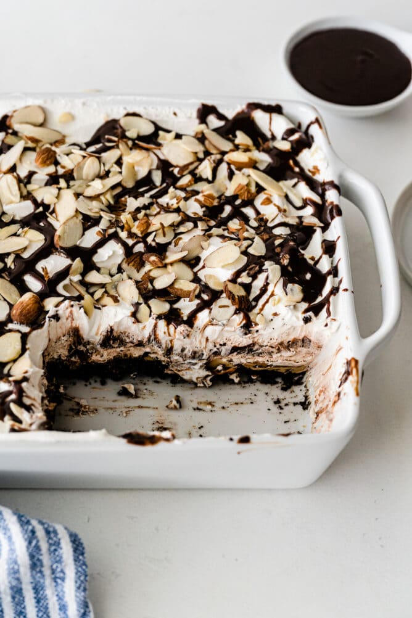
i need the depth for the baking dish handle
A. 199.4cm B. 48.3cm C. 98.2cm
B
Distance from the sliced almond located at x=38, y=133 to the spot at x=37, y=28?
A. 14.6cm B. 22.2cm
A
Could you estimate how far the sliced almond located at x=38, y=133 is from the camera?
A. 100.8cm B. 26.6cm C. 51.8cm D. 13.7cm
C
Between the spot at x=300, y=380 and the spot at x=13, y=364, how far is it?
A. 25.3cm B. 14.3cm
B
From this vantage point, how far off is the spot at x=300, y=380?
A. 242.6cm B. 23.4cm C. 111.3cm D. 51.1cm
D
Give the depth of the spot at x=198, y=239 relative to the camera.
A. 102.7cm B. 49.5cm
B
What distance is there between the baking dish handle located at x=383, y=255 and the spot at x=198, y=239?
A. 8.8cm B. 17.8cm
A
what depth is the spot at x=37, y=28 at
A. 195.7cm B. 134.5cm C. 63.5cm D. 92.4cm
C
